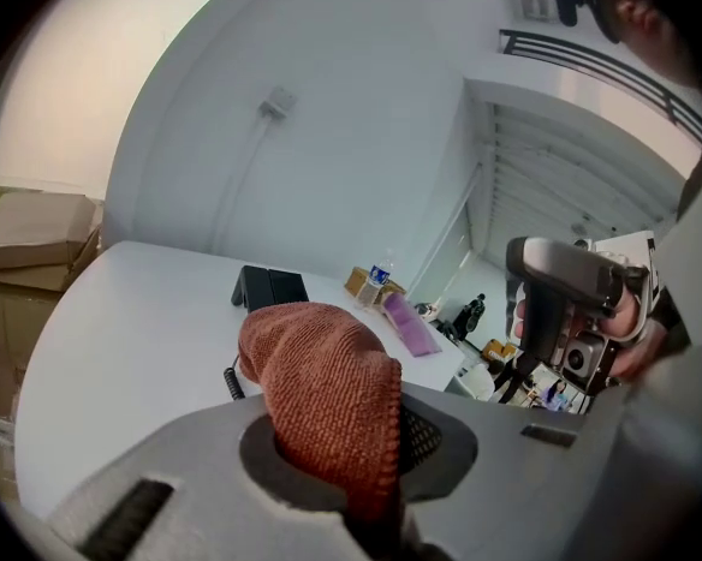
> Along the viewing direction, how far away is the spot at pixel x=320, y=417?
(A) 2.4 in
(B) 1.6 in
(A)
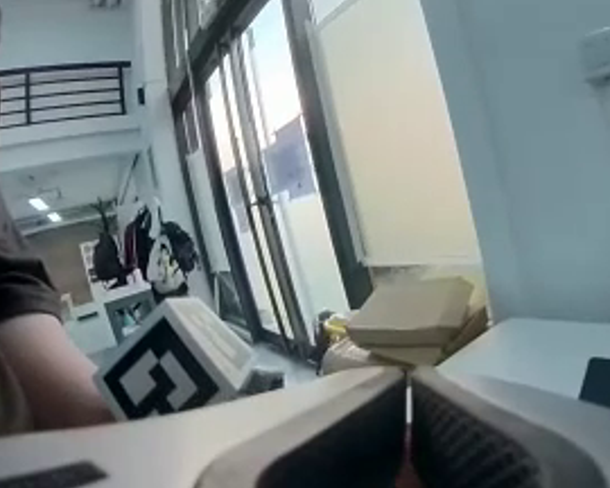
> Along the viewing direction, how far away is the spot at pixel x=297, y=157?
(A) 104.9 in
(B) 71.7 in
(B)
